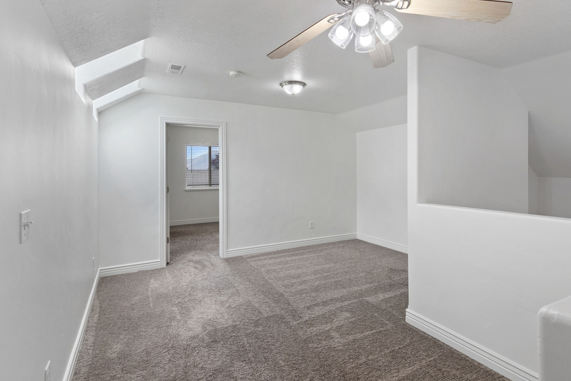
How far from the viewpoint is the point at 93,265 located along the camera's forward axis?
136 inches

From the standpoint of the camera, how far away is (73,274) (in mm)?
2246

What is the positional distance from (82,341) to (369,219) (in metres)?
4.19

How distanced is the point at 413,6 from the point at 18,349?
2.18 metres

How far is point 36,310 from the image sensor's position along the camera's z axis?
139cm

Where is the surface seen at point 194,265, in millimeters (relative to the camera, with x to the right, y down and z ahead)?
(-1214, 1006, 4251)

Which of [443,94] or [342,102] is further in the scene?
[342,102]

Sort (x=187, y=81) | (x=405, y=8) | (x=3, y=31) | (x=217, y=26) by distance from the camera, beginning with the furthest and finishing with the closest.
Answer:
(x=187, y=81), (x=217, y=26), (x=405, y=8), (x=3, y=31)

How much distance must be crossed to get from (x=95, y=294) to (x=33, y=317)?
2240mm

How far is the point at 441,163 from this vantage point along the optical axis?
2521 millimetres

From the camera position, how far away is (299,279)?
11.8ft

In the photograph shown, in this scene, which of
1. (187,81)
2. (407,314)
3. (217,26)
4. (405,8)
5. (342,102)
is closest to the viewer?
(405,8)

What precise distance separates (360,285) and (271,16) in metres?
2.70

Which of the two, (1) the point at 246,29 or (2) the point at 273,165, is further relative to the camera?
(2) the point at 273,165

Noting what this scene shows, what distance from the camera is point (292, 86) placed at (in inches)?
133

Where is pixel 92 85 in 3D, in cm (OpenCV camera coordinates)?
(-170, -93, 280)

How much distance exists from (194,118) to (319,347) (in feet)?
10.8

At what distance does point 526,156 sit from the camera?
10.1 ft

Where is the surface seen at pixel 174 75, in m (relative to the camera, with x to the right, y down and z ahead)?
(-1.14, -1.20, 3.24)

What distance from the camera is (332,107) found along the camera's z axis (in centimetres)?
476

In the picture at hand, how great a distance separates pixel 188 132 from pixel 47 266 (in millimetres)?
6368

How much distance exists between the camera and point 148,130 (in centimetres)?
404

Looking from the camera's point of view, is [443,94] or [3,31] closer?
[3,31]
